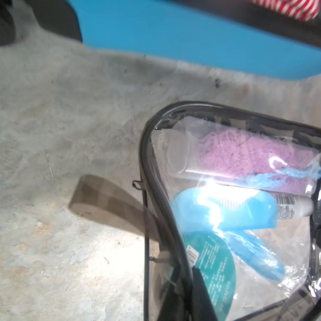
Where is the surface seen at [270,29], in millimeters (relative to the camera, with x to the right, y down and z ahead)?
(85, -94, 131)

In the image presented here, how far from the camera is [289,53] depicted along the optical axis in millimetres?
165

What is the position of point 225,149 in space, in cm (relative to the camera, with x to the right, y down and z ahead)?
(4.7, -0.7, 12.5)

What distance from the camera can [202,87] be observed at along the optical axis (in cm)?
21.6

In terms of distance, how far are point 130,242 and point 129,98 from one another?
0.143 m

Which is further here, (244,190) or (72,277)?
(72,277)

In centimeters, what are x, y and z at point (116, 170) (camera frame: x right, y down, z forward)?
(-4.4, 1.0, 19.3)

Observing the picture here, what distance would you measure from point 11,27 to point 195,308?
221 mm

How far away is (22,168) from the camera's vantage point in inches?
6.93

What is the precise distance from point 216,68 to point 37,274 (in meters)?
0.277

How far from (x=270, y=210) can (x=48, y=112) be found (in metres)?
0.207

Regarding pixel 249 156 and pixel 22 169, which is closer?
pixel 249 156

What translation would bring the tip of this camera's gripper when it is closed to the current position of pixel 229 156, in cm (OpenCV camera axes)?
(3.8, -5.7, 3.3)

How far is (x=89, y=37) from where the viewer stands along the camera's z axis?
0.164 metres

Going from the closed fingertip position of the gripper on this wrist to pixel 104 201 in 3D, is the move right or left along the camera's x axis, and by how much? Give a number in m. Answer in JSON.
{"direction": "left", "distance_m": 0.067}

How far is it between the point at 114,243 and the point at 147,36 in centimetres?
18.5

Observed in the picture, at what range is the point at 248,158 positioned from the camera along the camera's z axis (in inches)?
5.01

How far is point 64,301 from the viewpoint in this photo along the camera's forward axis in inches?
7.23

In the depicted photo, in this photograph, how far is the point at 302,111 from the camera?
10.12 inches

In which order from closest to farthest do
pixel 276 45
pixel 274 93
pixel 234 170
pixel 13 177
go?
1. pixel 234 170
2. pixel 276 45
3. pixel 13 177
4. pixel 274 93

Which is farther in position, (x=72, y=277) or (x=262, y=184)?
(x=72, y=277)

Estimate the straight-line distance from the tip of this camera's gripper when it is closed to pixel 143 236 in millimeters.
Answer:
115

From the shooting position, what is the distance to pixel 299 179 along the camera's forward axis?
137 mm

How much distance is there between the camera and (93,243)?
18.9cm

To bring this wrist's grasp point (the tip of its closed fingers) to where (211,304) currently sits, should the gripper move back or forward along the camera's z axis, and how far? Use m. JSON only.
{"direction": "back", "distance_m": 0.029}

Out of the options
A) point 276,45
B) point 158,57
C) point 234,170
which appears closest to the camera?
point 234,170

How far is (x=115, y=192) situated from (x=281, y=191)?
0.156 m
